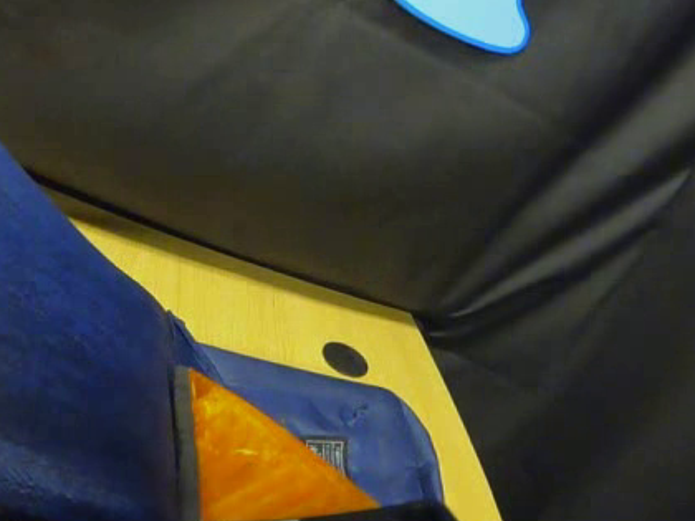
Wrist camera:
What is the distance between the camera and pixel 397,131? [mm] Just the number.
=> 490
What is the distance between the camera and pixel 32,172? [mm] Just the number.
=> 437
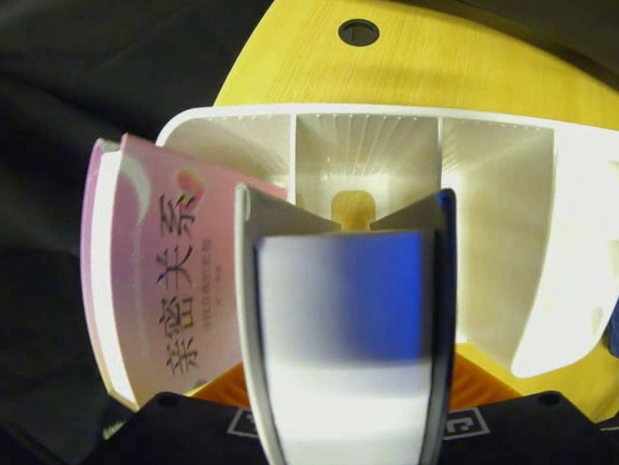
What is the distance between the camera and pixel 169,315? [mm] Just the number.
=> 153
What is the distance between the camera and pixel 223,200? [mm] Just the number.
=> 190
